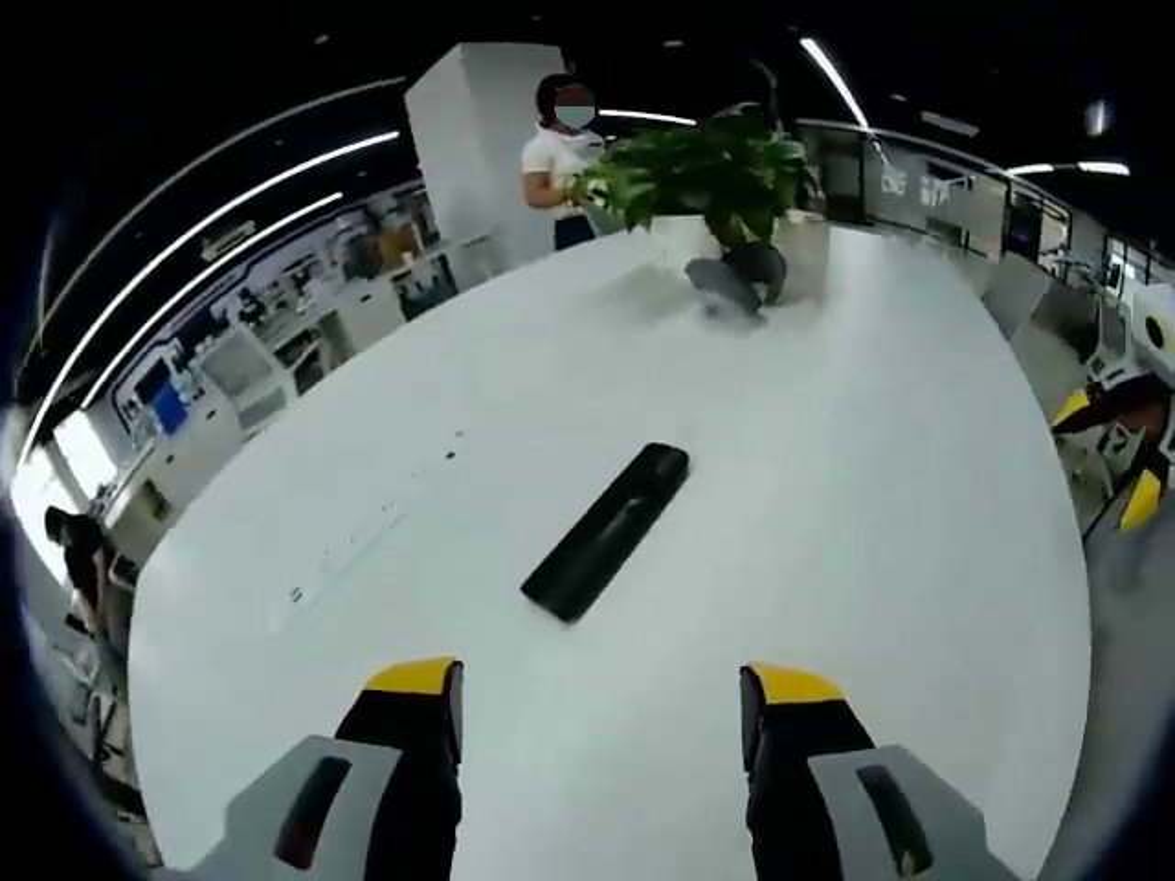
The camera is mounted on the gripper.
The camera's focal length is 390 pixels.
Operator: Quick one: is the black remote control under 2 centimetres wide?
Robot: no
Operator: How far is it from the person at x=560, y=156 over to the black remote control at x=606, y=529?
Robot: About 135.8 centimetres apart.
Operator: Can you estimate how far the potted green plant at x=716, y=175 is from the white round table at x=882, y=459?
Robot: About 42.8 centimetres apart.
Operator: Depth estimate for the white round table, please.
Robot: 25.6 centimetres.
